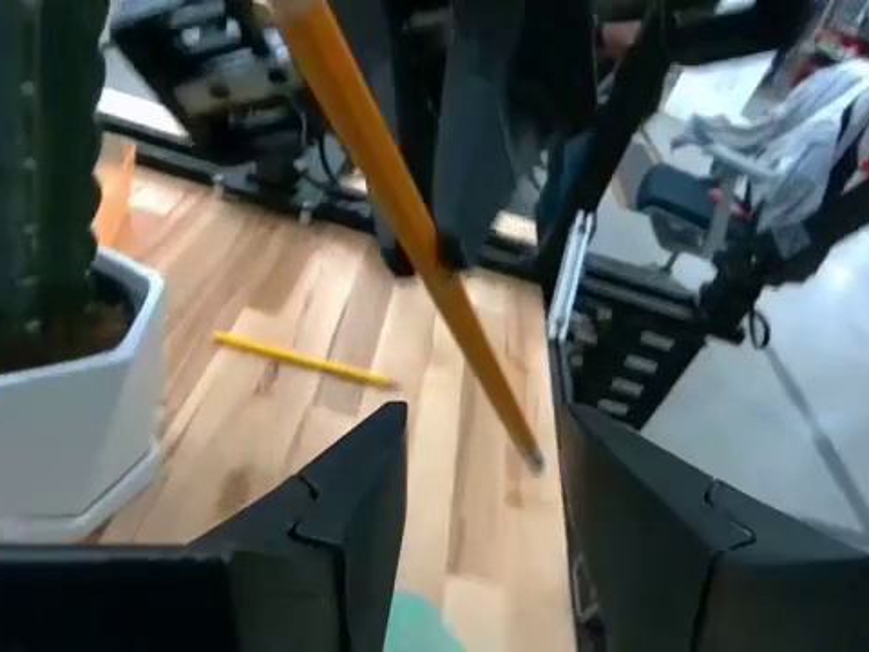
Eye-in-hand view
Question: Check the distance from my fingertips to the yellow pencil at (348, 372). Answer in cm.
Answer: About 43.5cm

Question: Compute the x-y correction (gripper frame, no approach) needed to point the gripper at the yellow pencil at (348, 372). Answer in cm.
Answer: 9.7cm left, 16.2cm down

